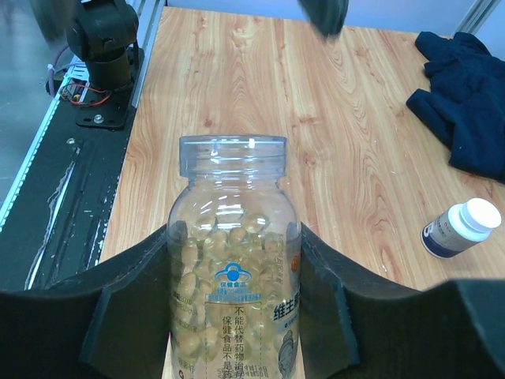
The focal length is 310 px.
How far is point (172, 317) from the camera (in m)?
0.110
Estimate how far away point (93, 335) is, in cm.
6.2
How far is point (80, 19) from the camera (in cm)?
37.8
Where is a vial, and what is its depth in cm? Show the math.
Location: (469, 223)
Endpoints: (424, 246), (496, 208)
Apparent size = sqrt((496 - 424)^2 + (246 - 208)^2) = 81 px
Physical size ≈ 9.5 cm
Depth = focal length * physical size / apparent size = 310 * 9.5 / 81 = 36.4 cm
